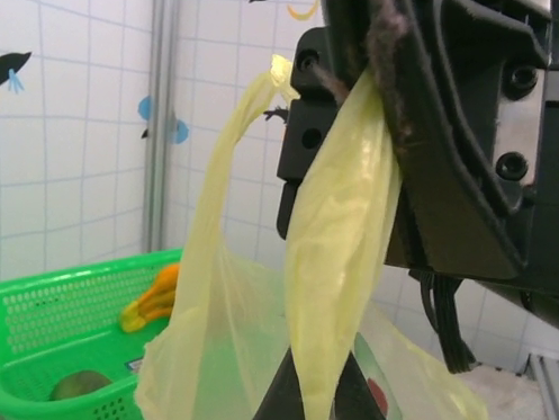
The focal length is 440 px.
the plastic bag near (330,267) alignment move from the gripper axis: 0.2 centimetres right, 3.0 centimetres up.
viewer distance to the plastic bag near (330,267): 7.2 centimetres.
